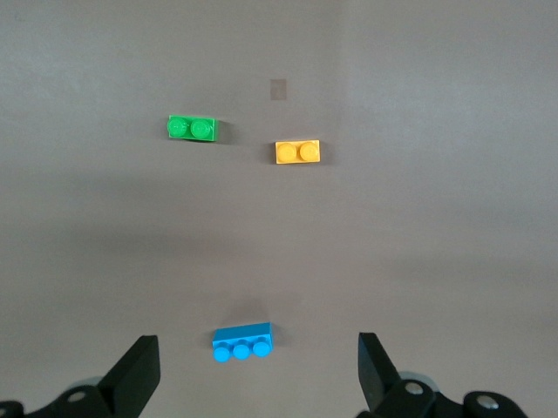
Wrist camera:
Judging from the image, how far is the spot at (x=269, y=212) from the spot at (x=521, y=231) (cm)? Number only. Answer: 41.5
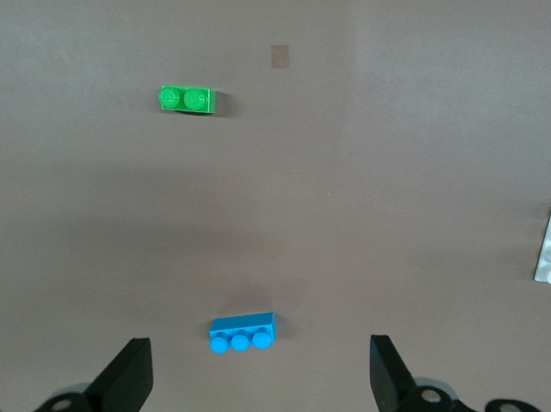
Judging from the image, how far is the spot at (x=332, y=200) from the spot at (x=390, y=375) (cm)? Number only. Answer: 42.3
